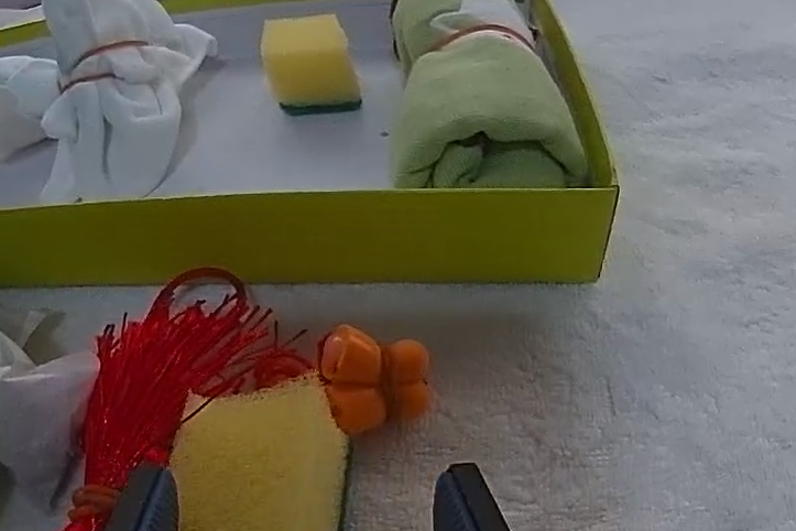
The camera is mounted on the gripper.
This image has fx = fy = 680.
Which of the red tassel or the yellow sponge leaves more empty space between itself and the bottom of the image?
=> the yellow sponge
If the two objects were slid sideways until they lined up along the camera's line of sight, which would be blocked from view, the red tassel or the yellow sponge?
=> the yellow sponge
Moving leftward in the image from the yellow sponge, is the gripper heading away from or toward the red tassel?
=> toward
If an editor dragged the two together until they overlapped, respecting occlusion by depth, which of the yellow sponge or the red tassel would get covered?
=> the yellow sponge
If you're looking at the red tassel in the image and want to look at the yellow sponge next, which way do you shift your gaze, right or left?
=> right
If fog creeps into the image from the top edge, which of the yellow sponge or the red tassel is swallowed first?
=> the yellow sponge
